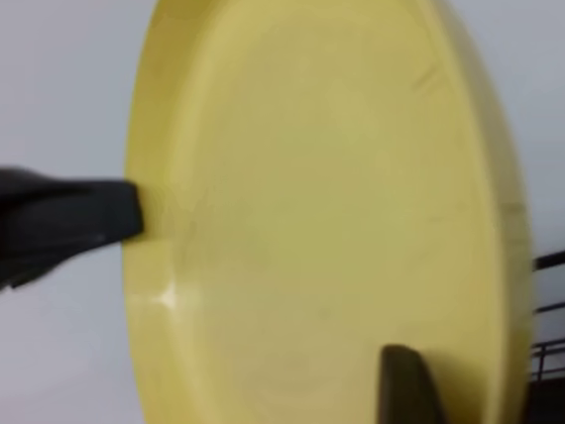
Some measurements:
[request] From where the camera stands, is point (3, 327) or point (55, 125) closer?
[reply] point (55, 125)
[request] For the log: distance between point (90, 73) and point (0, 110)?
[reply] 12.0 centimetres
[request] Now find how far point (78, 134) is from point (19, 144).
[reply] 7.9 centimetres
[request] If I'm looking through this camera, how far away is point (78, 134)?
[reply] 60.0 centimetres
